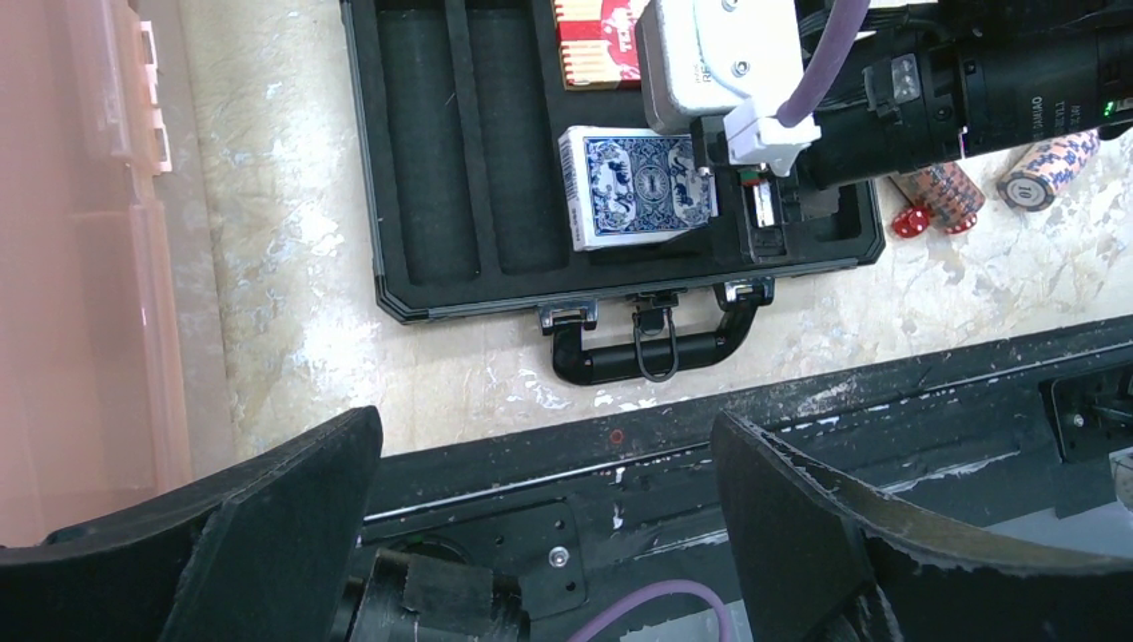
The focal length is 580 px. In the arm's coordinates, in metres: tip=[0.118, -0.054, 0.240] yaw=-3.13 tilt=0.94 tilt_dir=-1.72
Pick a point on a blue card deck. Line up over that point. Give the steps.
Blue card deck: at (639, 194)
Spot straight below the gripper: (483, 389)
Error right in the picture ~ 0.079 m
Error up in the picture ~ 0.111 m
Picture right, in the arm's axes = (cos(yaw), sin(yaw)) = (cos(-3.13), sin(-3.13)) = (-1.000, -0.012)
Picture up, in the arm's axes = (-sin(yaw), cos(yaw)) = (0.012, -1.000)
Move = error right * picture right + error up * picture up = 0.079 * (-1.000, -0.012) + 0.111 * (0.012, -1.000) = (-0.078, -0.112) m
Target = tip + move = (0.118, -0.054) + (-0.078, -0.112) = (0.040, -0.166) m
Length of the move = sqrt((-0.078)**2 + (-0.112)**2) = 0.136 m
Already lined up (within 0.02 m)? 0.136 >= 0.02, so no
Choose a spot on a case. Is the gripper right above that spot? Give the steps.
Case: at (469, 110)
Spot straight below the gripper: (483, 389)
Error right in the picture ~ -0.015 m
Error up in the picture ~ 0.162 m
Picture right, in the arm's axes = (cos(yaw), sin(yaw)) = (cos(-3.13), sin(-3.13)) = (-1.000, -0.012)
Picture up, in the arm's axes = (-sin(yaw), cos(yaw)) = (0.012, -1.000)
Move = error right * picture right + error up * picture up = -0.015 * (-1.000, -0.012) + 0.162 * (0.012, -1.000) = (0.017, -0.162) m
Target = tip + move = (0.118, -0.054) + (0.017, -0.162) = (0.135, -0.216) m
Length of the move = sqrt(0.017**2 + (-0.162)**2) = 0.163 m
Lined up (within 0.02 m)? 0.163 >= 0.02, so no
